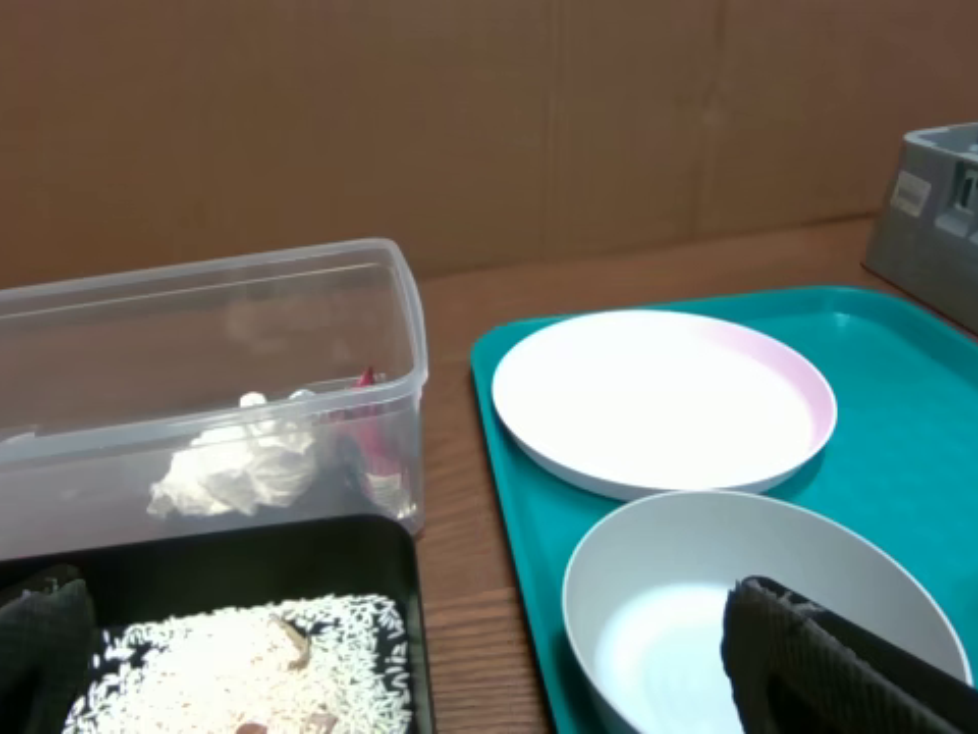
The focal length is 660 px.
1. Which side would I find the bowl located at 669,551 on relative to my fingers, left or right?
Pretty sure it's right.
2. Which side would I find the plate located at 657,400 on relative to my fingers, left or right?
Pretty sure it's right.
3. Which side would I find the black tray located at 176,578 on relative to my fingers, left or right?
Pretty sure it's left.
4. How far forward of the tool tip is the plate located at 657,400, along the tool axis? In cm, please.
Looks like 27.8 cm.
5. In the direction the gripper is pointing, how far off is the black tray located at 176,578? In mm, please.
Around 147 mm forward.
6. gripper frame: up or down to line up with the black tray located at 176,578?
Go down.
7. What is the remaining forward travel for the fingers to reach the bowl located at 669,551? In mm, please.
Around 140 mm to go.
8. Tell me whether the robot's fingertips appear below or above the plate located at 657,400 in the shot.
In the shot, the robot's fingertips are below the plate located at 657,400.
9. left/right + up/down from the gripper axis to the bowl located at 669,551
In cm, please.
It's 10.6 cm right and 11.4 cm down in the gripper's frame.
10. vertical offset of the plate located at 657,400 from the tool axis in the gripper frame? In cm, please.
It's 12.0 cm down.
